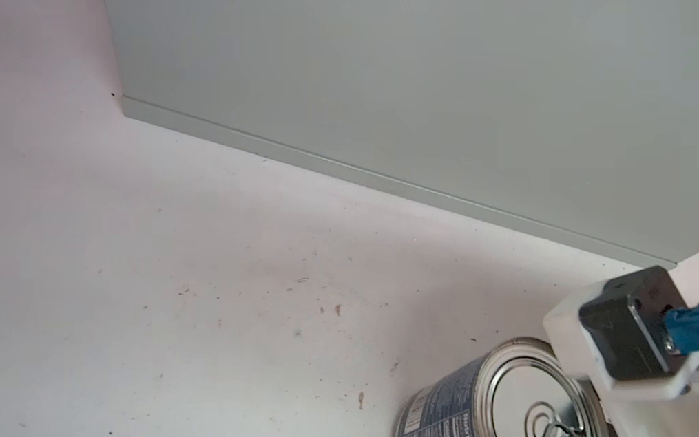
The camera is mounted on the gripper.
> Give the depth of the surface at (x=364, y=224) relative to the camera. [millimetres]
395 mm
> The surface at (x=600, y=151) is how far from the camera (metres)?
0.330 m
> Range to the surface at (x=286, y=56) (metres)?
0.309 m
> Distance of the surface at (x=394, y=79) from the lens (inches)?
12.2 in
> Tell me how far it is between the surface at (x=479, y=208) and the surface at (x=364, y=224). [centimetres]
10.8 cm
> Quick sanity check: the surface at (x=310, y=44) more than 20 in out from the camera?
no
